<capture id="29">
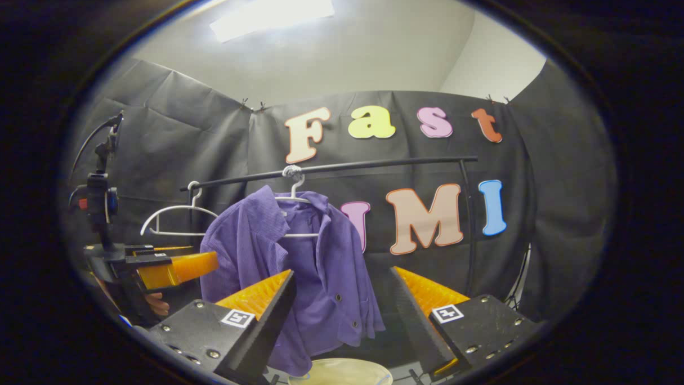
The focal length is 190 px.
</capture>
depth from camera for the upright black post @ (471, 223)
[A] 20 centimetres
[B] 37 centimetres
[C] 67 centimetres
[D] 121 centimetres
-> [B] 37 centimetres
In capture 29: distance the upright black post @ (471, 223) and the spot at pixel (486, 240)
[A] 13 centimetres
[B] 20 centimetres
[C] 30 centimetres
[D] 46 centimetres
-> [D] 46 centimetres
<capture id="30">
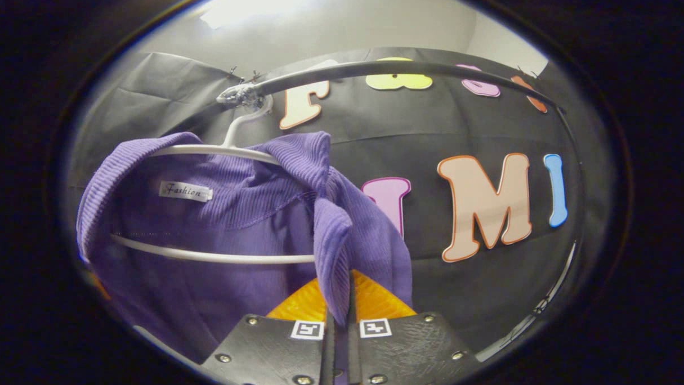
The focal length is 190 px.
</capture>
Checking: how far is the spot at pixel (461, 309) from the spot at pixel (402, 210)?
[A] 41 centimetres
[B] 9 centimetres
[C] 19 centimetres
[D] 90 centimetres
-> [A] 41 centimetres
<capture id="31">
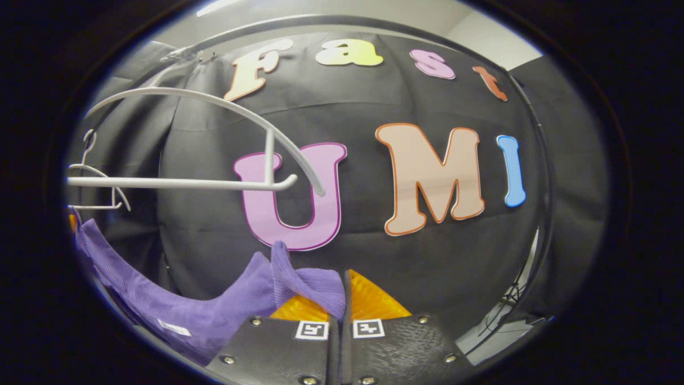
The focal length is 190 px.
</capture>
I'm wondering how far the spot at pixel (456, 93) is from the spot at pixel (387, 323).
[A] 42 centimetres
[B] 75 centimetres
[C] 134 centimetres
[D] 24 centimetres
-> [B] 75 centimetres
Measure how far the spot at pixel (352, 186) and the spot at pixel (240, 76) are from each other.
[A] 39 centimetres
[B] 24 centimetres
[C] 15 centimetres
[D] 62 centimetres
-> [D] 62 centimetres
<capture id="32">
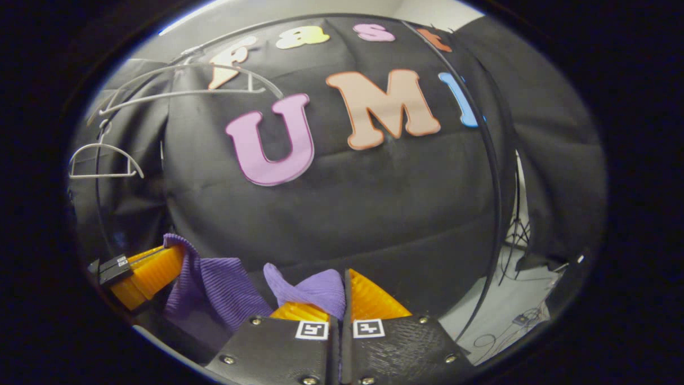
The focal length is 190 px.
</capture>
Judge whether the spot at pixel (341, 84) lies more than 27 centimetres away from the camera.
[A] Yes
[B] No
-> [A] Yes
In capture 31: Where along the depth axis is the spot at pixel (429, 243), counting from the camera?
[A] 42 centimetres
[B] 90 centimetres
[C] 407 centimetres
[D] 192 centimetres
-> [A] 42 centimetres
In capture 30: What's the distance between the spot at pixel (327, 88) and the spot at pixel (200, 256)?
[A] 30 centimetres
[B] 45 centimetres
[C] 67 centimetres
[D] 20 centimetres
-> [C] 67 centimetres
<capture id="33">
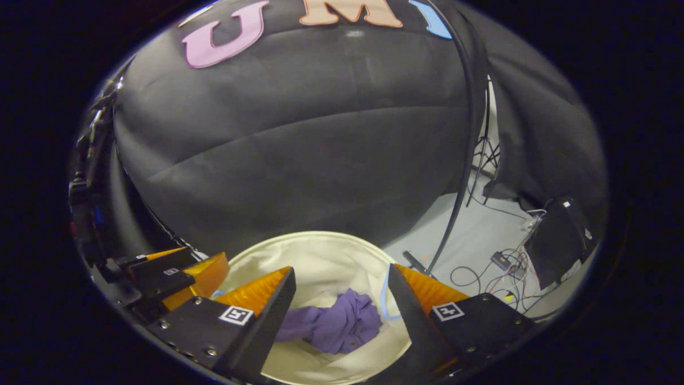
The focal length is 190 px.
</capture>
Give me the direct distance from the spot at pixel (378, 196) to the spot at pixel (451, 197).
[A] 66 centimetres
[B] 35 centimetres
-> [A] 66 centimetres
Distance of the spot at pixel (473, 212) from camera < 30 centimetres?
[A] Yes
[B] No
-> [B] No
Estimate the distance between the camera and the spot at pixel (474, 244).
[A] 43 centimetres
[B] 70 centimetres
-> [B] 70 centimetres
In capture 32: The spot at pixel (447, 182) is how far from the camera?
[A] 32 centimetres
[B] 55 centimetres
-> [B] 55 centimetres
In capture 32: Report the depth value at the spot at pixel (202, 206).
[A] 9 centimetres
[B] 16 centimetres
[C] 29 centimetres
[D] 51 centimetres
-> [D] 51 centimetres
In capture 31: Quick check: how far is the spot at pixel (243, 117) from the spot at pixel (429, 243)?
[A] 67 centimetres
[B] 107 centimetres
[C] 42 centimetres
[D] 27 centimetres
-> [A] 67 centimetres
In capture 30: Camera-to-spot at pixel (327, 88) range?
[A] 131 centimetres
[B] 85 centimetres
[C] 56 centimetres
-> [C] 56 centimetres
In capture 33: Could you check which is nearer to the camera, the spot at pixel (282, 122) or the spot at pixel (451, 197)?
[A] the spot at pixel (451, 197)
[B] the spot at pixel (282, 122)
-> [B] the spot at pixel (282, 122)
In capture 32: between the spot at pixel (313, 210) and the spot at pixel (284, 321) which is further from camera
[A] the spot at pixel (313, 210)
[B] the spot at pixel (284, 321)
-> [A] the spot at pixel (313, 210)
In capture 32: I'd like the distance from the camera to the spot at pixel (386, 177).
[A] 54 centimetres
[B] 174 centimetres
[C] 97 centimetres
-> [A] 54 centimetres
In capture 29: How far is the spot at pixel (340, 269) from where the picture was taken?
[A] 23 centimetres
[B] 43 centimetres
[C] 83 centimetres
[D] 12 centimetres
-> [B] 43 centimetres
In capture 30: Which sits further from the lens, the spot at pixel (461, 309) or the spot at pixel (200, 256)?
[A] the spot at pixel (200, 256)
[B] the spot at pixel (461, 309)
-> [B] the spot at pixel (461, 309)
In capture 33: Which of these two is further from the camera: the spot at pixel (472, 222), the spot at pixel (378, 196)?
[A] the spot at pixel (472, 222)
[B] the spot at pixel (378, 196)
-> [A] the spot at pixel (472, 222)
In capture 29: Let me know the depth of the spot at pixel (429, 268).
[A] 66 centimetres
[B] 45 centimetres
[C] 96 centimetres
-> [A] 66 centimetres
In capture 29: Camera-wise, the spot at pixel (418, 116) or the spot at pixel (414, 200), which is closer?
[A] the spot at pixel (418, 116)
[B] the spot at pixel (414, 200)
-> [B] the spot at pixel (414, 200)
